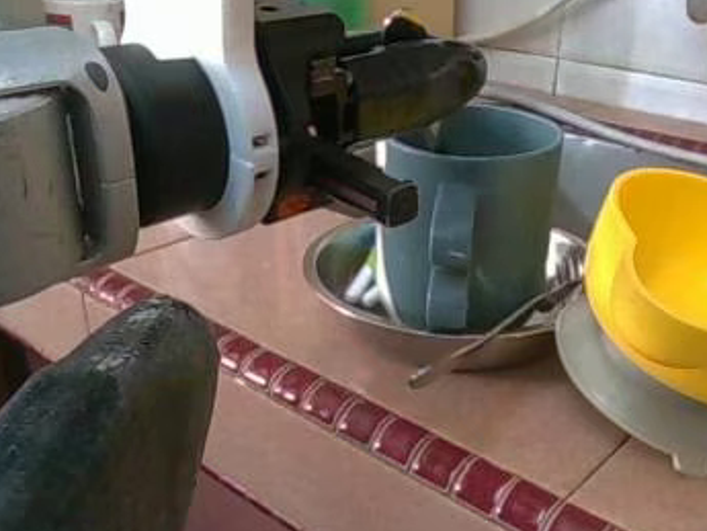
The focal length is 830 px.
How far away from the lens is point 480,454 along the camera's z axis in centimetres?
30.2

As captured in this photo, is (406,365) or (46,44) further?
(406,365)

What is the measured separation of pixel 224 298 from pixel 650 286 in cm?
20.7

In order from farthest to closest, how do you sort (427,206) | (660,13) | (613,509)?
(660,13), (427,206), (613,509)

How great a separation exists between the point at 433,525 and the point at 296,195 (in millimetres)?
139

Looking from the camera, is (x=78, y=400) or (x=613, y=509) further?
(x=613, y=509)

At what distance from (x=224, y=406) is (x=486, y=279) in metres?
0.14

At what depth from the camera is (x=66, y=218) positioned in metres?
0.19

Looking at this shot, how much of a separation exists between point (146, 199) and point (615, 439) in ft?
0.65

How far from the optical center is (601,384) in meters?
0.30

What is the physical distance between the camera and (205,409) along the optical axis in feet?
0.32

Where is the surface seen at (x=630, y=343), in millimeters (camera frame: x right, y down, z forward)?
(89, 25, 260)

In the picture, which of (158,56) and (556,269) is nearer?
(158,56)

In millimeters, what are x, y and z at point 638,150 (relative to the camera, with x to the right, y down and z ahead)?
(249, -100, 709)

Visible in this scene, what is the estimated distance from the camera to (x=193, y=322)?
3.86 inches

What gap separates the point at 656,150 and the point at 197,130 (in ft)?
1.89

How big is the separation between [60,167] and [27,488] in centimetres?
13.1

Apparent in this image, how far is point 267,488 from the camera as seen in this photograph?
1.247 ft

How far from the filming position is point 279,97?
0.736 feet

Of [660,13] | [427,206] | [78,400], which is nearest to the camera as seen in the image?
[78,400]

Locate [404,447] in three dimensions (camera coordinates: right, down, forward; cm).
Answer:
(1.9, 6.9, 31.0)

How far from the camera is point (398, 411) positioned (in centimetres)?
32.7

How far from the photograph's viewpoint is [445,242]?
315mm
